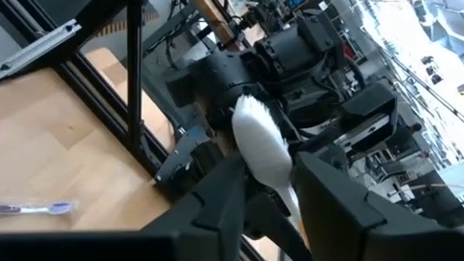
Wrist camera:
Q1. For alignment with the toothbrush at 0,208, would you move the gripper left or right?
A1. left

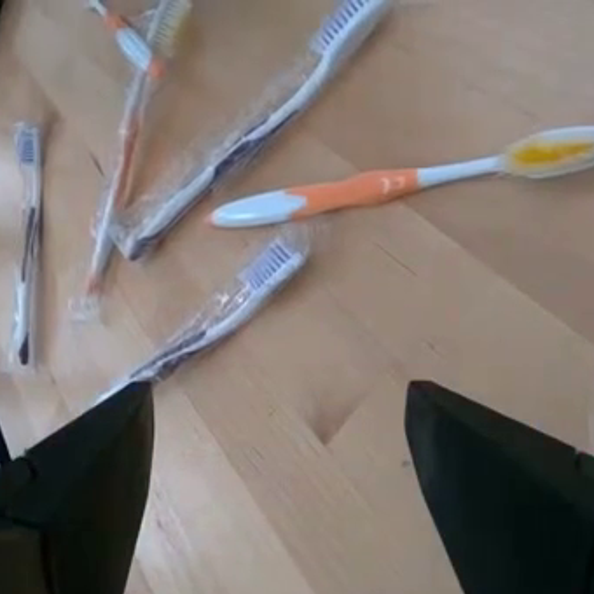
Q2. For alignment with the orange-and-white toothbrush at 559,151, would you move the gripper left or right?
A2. right

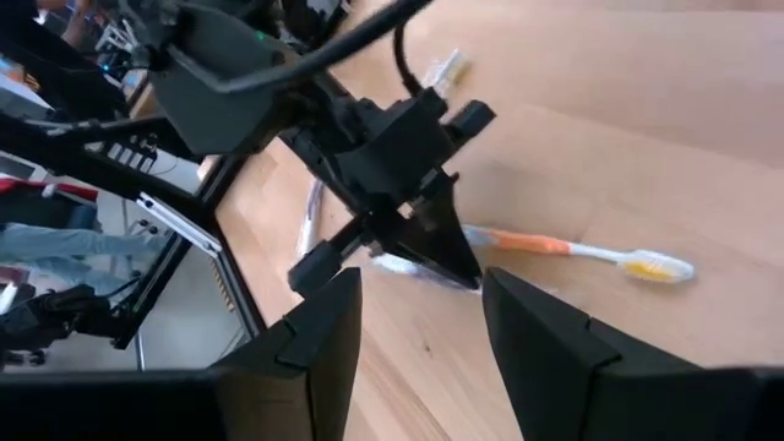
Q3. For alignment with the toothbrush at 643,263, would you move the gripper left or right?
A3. right

